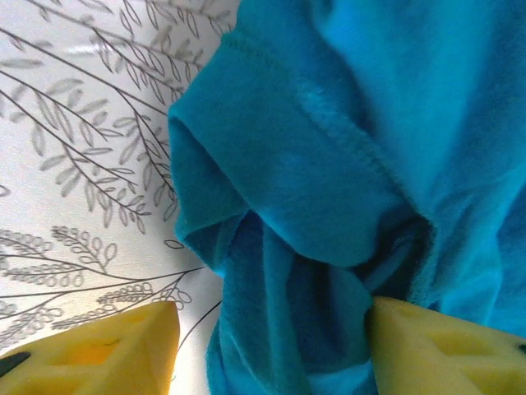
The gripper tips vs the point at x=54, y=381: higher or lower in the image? In the image, the gripper tips appear higher than the point at x=54, y=381.
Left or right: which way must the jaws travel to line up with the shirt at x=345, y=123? That's right.
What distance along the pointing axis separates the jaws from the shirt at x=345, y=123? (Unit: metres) 0.006 m ahead.
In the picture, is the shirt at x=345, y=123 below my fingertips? No.
